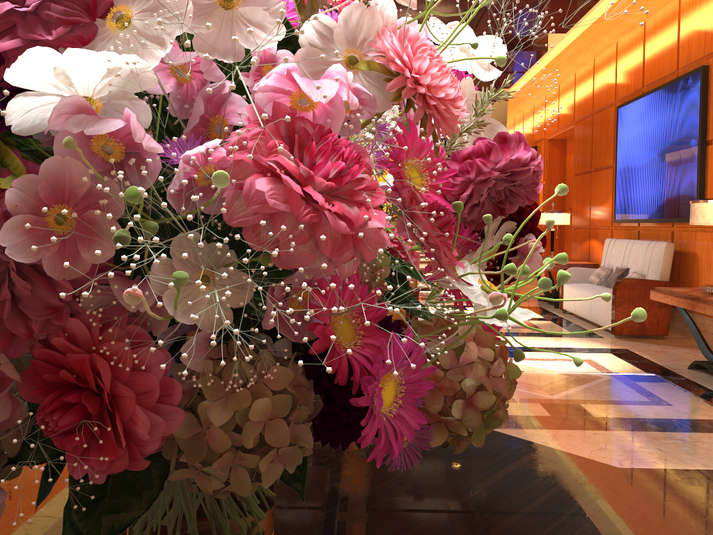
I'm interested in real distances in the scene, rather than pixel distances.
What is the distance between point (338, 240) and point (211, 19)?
17 cm

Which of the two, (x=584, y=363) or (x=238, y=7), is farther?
(x=584, y=363)

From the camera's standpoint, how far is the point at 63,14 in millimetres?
359

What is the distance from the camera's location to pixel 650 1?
22.9 ft

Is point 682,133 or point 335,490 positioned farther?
point 682,133

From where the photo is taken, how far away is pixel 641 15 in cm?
722

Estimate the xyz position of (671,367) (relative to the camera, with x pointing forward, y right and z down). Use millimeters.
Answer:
(4749, 2425, 959)

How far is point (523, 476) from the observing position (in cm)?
80

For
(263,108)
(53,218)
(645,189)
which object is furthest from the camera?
(645,189)

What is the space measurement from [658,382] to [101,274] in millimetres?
1239

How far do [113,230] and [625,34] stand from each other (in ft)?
28.0

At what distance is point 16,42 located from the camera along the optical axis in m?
0.35

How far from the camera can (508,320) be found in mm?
6971

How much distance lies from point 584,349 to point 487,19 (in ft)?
11.8

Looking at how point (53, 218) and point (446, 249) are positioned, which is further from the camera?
point (446, 249)

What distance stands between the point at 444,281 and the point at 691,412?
2.81 ft

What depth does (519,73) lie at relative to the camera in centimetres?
893

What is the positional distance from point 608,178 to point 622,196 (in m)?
0.66

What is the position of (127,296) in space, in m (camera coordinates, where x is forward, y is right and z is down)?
(0.30, -0.11, 0.03)

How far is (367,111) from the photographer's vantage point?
16.8 inches

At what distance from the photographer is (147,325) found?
0.41 m

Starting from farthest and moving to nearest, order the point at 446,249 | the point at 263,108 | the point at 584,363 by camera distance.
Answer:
1. the point at 584,363
2. the point at 446,249
3. the point at 263,108

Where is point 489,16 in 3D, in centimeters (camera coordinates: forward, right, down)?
(652, 140, -239)
